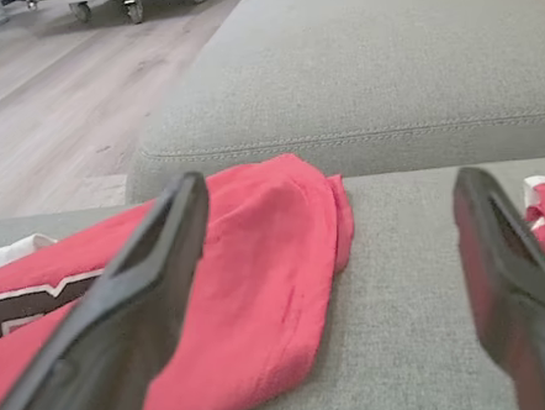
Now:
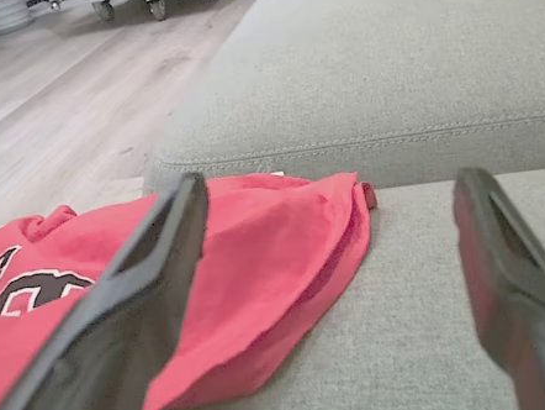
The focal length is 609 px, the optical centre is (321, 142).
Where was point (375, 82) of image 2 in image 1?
[345, 85]
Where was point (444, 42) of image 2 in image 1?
[409, 51]
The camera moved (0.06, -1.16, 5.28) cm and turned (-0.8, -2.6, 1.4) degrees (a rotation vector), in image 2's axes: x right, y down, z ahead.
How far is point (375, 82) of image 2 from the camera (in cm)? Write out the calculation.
In image 1: (345, 85)
Lens distortion: small
Corrected for the turn = (345, 85) rotated by (0.8, 2.6, -1.4) degrees = (371, 75)
Parallax in y = 75 - 82 = -7 px, too small to triangulate
Depth by eye ≈ 55.5 cm
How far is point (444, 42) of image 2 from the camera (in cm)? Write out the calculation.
In image 1: (409, 51)
Lens distortion: small
Corrected for the turn = (409, 51) rotated by (0.8, 2.6, -1.4) degrees = (435, 39)
Parallax in x = 435 - 444 = -9 px, too small to triangulate
Depth by eye ≈ 58.8 cm
